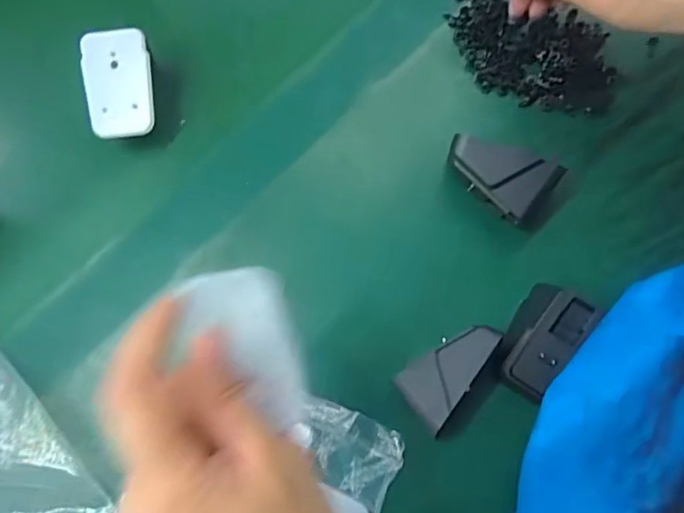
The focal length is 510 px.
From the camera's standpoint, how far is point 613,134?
1.134 feet

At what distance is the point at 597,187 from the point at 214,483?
0.977 feet

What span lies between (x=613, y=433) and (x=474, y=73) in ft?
0.822

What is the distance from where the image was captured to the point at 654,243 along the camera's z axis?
0.325 metres

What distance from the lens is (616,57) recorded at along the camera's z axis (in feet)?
1.158

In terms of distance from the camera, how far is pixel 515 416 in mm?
310

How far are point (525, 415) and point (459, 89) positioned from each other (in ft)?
0.730

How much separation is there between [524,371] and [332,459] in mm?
122

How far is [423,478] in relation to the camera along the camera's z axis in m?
0.344

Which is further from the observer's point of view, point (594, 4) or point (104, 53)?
point (104, 53)

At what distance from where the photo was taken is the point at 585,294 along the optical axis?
31.4cm

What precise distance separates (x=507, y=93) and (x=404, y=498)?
0.283 m

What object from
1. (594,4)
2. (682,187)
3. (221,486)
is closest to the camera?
(221,486)

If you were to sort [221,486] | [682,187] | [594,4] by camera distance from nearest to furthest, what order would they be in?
[221,486], [594,4], [682,187]

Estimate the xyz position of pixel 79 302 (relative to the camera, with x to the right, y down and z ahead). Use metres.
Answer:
(-0.161, 0.028, 0.313)

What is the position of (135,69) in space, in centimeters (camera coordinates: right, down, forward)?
(-13.7, -12.5, 34.0)

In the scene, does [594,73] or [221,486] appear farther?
[594,73]

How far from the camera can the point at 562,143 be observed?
347 mm

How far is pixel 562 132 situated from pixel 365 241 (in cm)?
15.5

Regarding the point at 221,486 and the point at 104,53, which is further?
the point at 104,53

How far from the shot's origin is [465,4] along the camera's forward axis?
367 millimetres

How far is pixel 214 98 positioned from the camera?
371 millimetres

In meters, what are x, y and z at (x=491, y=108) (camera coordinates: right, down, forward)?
(0.104, -0.103, 0.355)
